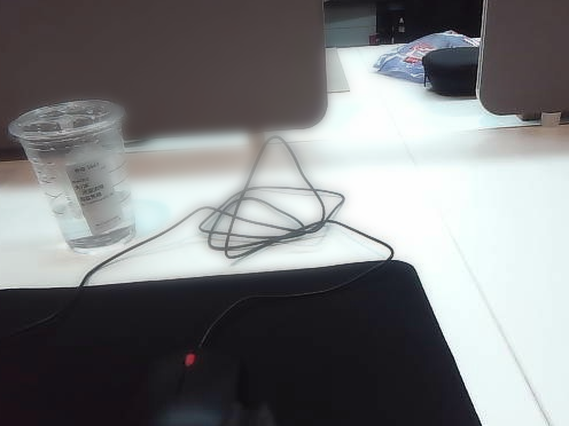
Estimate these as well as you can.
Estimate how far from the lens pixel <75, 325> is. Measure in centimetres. approximately 38.5 cm
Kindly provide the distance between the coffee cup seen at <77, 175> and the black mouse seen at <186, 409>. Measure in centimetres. approximately 26.1 cm
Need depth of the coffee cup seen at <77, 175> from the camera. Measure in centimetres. approximately 45.0 cm
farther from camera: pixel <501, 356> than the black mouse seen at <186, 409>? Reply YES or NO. YES
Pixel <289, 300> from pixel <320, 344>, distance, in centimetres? approximately 5.4 cm
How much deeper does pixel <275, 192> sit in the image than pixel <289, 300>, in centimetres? approximately 19.3 cm
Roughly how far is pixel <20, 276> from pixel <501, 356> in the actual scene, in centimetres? approximately 39.6 cm
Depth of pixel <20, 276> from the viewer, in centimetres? approximately 46.6 cm
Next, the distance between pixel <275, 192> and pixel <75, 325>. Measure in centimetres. approximately 26.5 cm
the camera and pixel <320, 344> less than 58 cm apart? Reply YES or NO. YES
